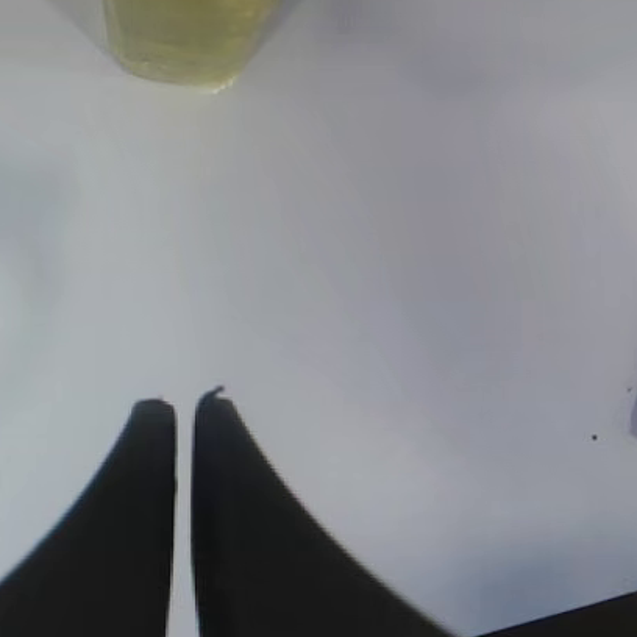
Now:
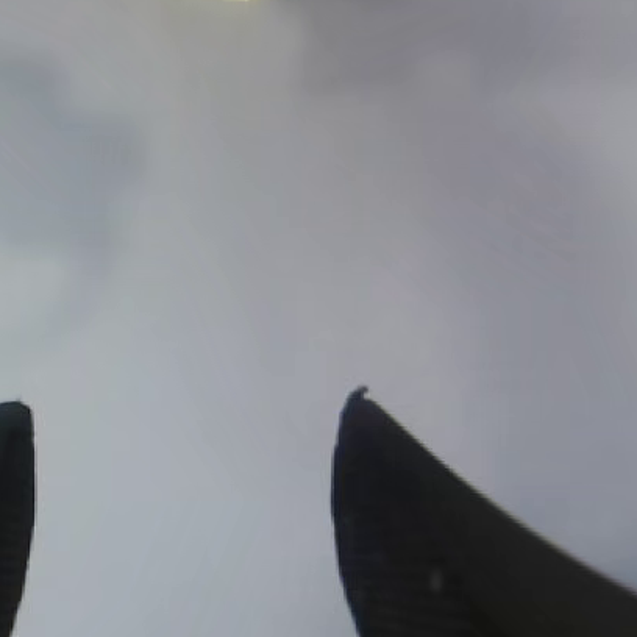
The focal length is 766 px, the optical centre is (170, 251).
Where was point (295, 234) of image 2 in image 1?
[257, 272]
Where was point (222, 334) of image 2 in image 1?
[200, 353]
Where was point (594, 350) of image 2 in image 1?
[498, 365]
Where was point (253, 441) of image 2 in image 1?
hidden
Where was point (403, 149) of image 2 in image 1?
[339, 204]
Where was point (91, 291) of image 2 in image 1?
[94, 317]
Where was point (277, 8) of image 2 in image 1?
[239, 98]
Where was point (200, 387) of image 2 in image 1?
[182, 397]
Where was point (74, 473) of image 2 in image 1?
[78, 470]
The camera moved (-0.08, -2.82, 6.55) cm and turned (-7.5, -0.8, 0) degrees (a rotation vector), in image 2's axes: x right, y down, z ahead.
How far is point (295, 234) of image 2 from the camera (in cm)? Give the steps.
Match in image 1: (257, 272)
Lens distortion: small
Corrected for the turn = (257, 272) rotated by (7.5, 0.8, 0) degrees = (268, 171)
Parallax in y = 171 - 234 = -63 px
Pixels from centre = 171 - 251 = -80 px
Depth = (focal length * move down - pixels from centre * move ahead) / parallax = (766 * (-2.82) - (-80) * 6.55) / (-63) = (-2160.12 - (-524)) / (-63) = -1636.12 / (-63) = 26.0 cm
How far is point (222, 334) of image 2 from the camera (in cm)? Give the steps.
Match in image 1: (200, 353)
Lens distortion: small
Corrected for the turn = (200, 353) rotated by (7.5, 0.8, 0) degrees = (210, 252)
Parallax in y = 252 - 334 = -82 px
Pixels from centre = 252 - 251 = 1 px
Depth = (focal length * move down - pixels from centre * move ahead) / parallax = (766 * (-2.82) - 1 * 6.55) / (-82) = (-2160.12 - 6.55) / (-82) = -2166.67 / (-82) = 26.4 cm
